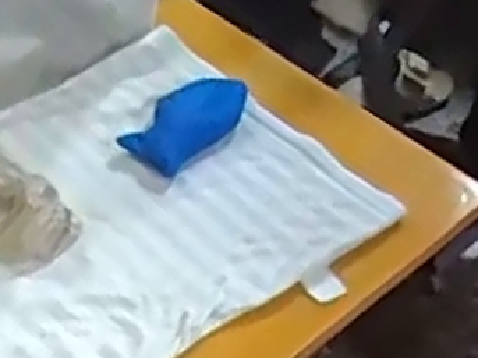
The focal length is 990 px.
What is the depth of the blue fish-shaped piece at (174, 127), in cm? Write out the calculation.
Endpoints: (136, 160), (242, 82)
Real size ≈ 8.7 cm
Apparent size = √((242 - 136)² + (160 - 82)²) = 132 px
Depth = focal length × real size / apparent size = 990 × 8.7 / 132 = 65.2 cm
